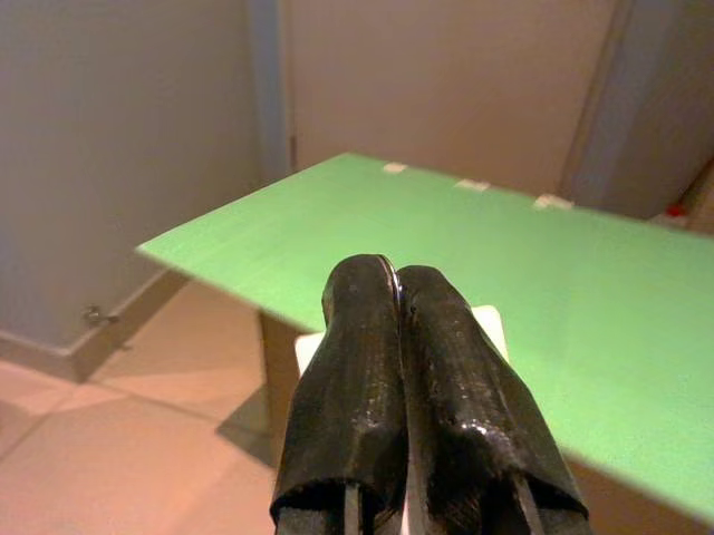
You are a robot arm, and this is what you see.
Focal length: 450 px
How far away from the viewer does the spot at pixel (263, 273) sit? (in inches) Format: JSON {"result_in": 19.0}
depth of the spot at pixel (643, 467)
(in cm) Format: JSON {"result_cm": 30.6}
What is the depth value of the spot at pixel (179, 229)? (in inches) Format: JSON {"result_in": 22.5}
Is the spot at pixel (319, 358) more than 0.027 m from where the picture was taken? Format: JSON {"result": true}
